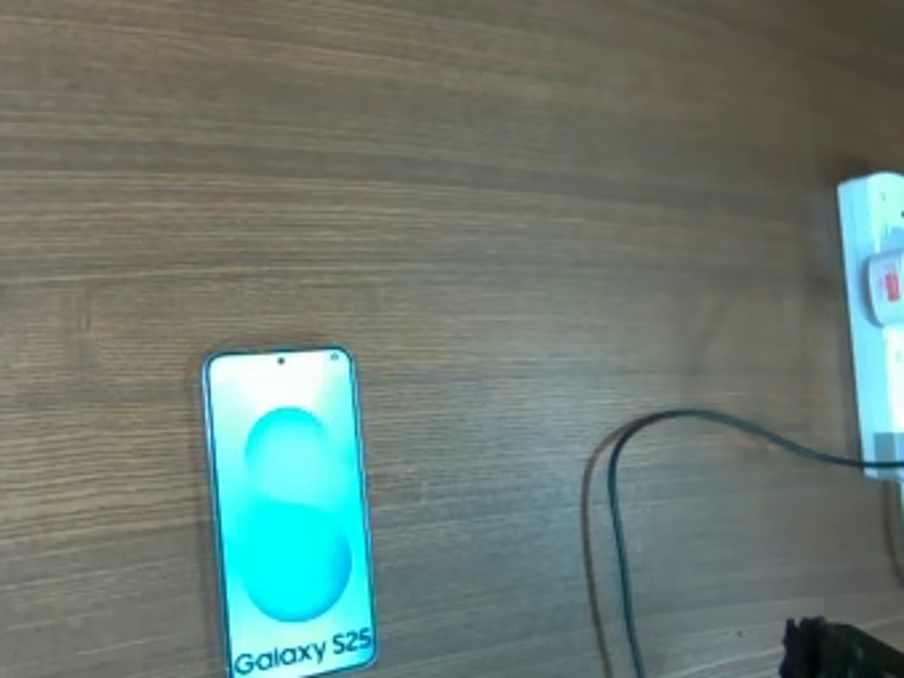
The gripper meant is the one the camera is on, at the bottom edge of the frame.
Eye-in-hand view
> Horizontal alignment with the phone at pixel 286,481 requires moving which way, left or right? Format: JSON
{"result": "left"}
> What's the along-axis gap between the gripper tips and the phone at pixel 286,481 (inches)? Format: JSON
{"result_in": 9.8}
